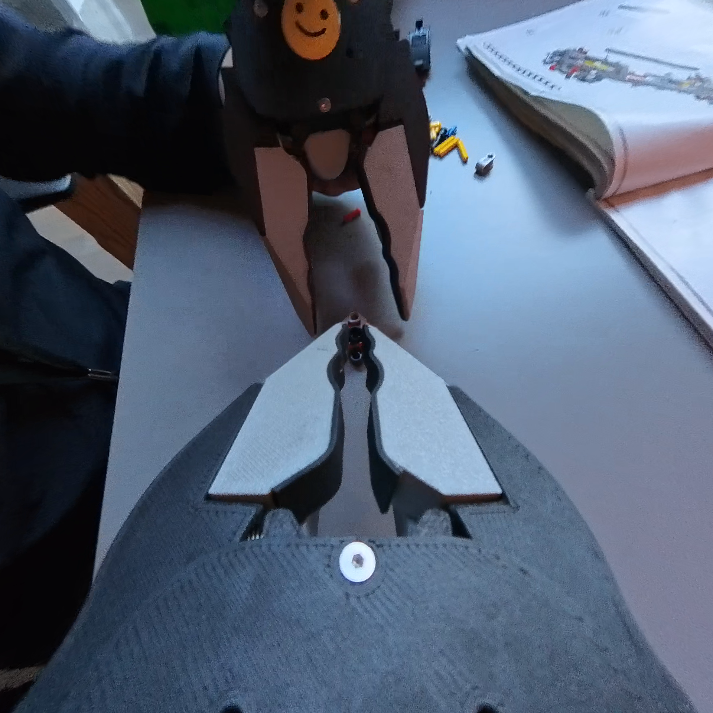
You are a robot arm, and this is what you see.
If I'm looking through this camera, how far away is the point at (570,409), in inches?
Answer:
6.4 inches
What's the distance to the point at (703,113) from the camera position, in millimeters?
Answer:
190 millimeters
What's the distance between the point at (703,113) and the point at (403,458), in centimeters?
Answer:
29.9 centimeters
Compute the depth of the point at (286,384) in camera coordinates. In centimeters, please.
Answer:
9.6 centimeters
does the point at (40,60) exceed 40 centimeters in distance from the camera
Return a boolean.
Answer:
false
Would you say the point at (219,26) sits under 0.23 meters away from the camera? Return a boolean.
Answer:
false
